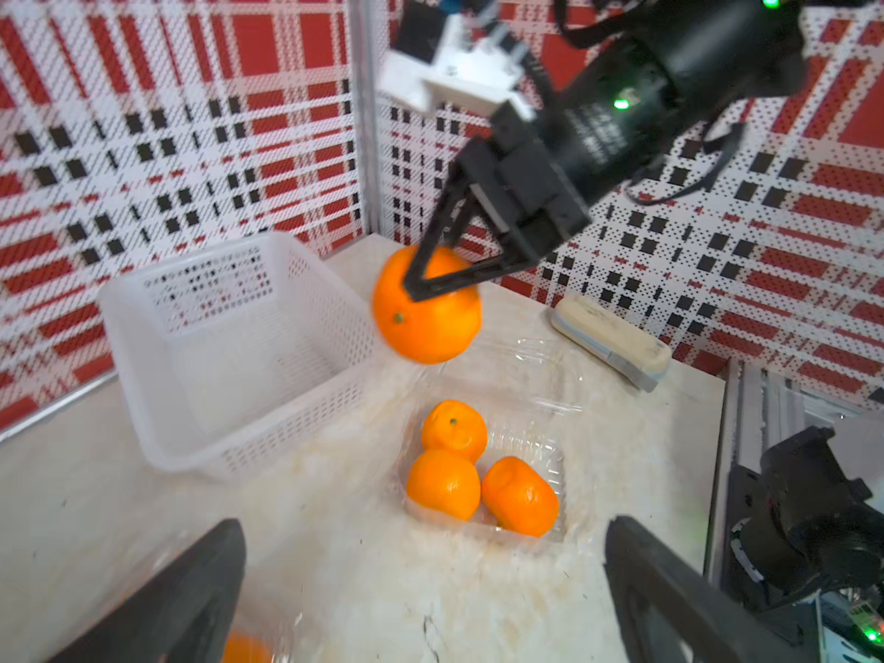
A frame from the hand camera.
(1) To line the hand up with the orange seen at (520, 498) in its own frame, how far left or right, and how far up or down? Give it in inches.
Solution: 3.5 inches to the right / 7.9 inches down.
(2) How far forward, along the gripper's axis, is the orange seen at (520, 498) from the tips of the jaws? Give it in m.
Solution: 0.179 meters.
